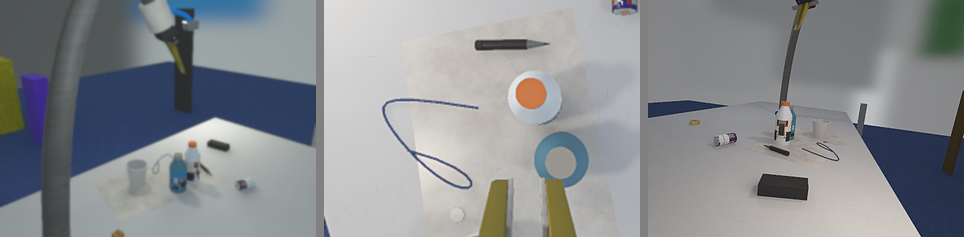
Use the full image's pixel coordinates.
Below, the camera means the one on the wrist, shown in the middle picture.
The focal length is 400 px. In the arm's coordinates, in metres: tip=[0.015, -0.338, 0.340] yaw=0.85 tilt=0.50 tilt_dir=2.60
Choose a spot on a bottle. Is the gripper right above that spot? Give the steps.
Bottle: at (561, 158)
Where the gripper would land: (554, 145)
Gap right in the picture: about 0.006 m
Gap up in the picture: about -0.012 m
Picture right, in the arm's axes = (cos(yaw), sin(yaw)) = (cos(0.85), sin(0.85)) = (0.660, 0.751)
Picture up, in the arm's axes = (-sin(yaw), cos(yaw)) = (-0.751, 0.660)
Move = gap right * picture right + gap up * picture up = 0.006 * (0.660, 0.751) + (-0.012) * (-0.751, 0.660) = (0.013, -0.003) m
Target = tip + move = (0.015, -0.338) + (0.013, -0.003) = (0.028, -0.341) m
Distance to move = sqrt(0.013^2 + (-0.003)^2) = 0.013 m
Lined up (within 0.02 m)? 0.013 < 0.02, so yes
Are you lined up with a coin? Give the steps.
Coin: at (457, 214)
Where the gripper would land: (554, 145)
Gap right in the picture: about -0.131 m
Gap up in the picture: about -0.091 m
Picture right, in the arm's axes = (cos(yaw), sin(yaw)) = (cos(0.85), sin(0.85)) = (0.660, 0.751)
Picture up, in the arm's axes = (-sin(yaw), cos(yaw)) = (-0.751, 0.660)
Move = gap right * picture right + gap up * picture up = -0.131 * (0.660, 0.751) + (-0.091) * (-0.751, 0.660) = (-0.018, -0.158) m
Target = tip + move = (0.015, -0.338) + (-0.018, -0.158) = (-0.003, -0.496) m
Distance to move = sqrt((-0.018)^2 + (-0.158)^2) = 0.159 m
Lined up (within 0.02 m)? 0.159 >= 0.02, so no
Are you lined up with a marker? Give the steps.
Marker: at (507, 44)
Where the gripper would land: (554, 145)
Gap right in the picture: about -0.063 m
Gap up in the picture: about 0.130 m
Picture right, in the arm's axes = (cos(yaw), sin(yaw)) = (cos(0.85), sin(0.85)) = (0.660, 0.751)
Picture up, in the arm's axes = (-sin(yaw), cos(yaw)) = (-0.751, 0.660)
Move = gap right * picture right + gap up * picture up = -0.063 * (0.660, 0.751) + 0.130 * (-0.751, 0.660) = (-0.139, 0.038) m
Target = tip + move = (0.015, -0.338) + (-0.139, 0.038) = (-0.124, -0.300) m
Distance to move = sqrt((-0.139)^2 + 0.038^2) = 0.144 m
Lined up (within 0.02 m)? 0.144 >= 0.02, so no
